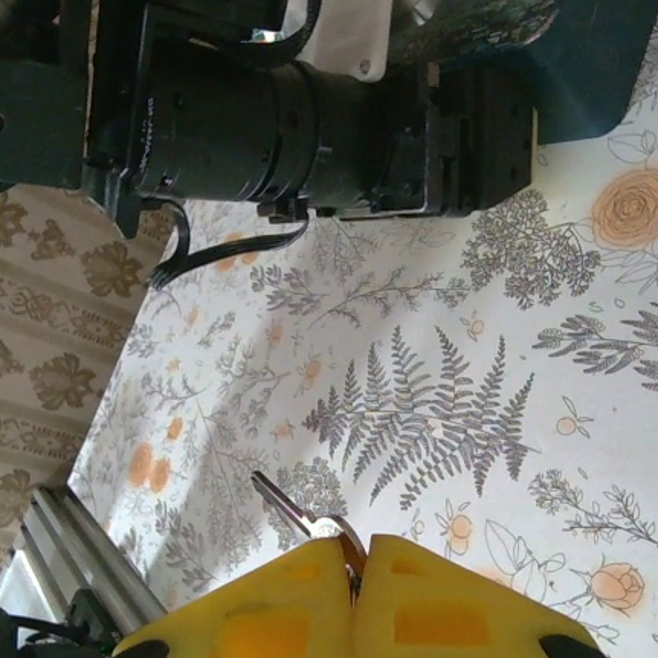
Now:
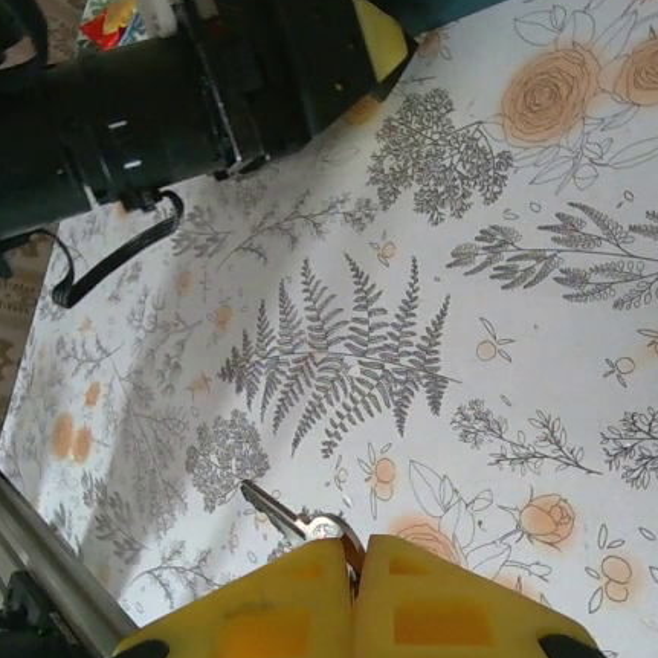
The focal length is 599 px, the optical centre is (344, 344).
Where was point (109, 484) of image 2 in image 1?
[183, 515]
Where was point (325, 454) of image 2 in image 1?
[404, 506]
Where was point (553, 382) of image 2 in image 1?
[629, 460]
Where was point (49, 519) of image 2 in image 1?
[118, 542]
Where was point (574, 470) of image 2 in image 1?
[646, 543]
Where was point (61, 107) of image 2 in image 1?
moved
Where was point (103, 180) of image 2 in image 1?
moved
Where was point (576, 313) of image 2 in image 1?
[654, 401]
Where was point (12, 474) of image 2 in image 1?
[85, 495]
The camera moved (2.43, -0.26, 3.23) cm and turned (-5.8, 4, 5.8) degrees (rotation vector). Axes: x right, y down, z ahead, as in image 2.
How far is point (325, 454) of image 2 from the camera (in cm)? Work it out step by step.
In image 1: (404, 506)
Lens distortion: small
Corrected for the turn = (404, 506) rotated by (5.8, -4, -5.8) degrees = (374, 437)
Parallax in x = 374 - 325 = 49 px
Pixels from centre = 374 - 344 = 30 px
Depth = (focal length · move right - pixels from centre · move ahead) / parallax = (599 · 2.43 - 30 · 3.23) / 49 = (1455.57 - 96.9) / 49 = 1358.67 / 49 = 27.7 cm
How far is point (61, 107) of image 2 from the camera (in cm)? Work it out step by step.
In image 1: it moved, so can't triangulate
Depth by eye ≈ 21.3 cm
